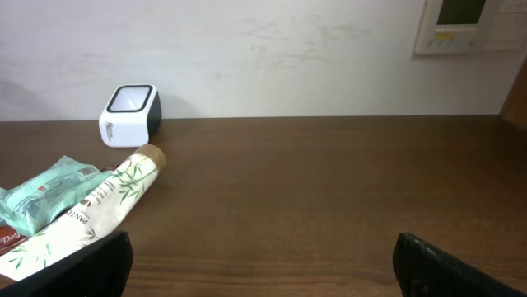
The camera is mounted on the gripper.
Tell me how wide the white barcode scanner at (130,116) is. Measure in cm. Roughly is fine.
In reality, the white barcode scanner at (130,116) is 11 centimetres wide.
From the camera's point of view, which is nearer: the teal packet at (34,202) or the white barcode scanner at (130,116)?
Looking at the teal packet at (34,202) and the white barcode scanner at (130,116), the camera sits closer to the teal packet.
Checking: how far is the white barcode scanner at (130,116) from the teal packet at (34,202) (cm)? Roughly is fine.
The 3D distance between the white barcode scanner at (130,116) and the teal packet at (34,202) comes to 24 centimetres.
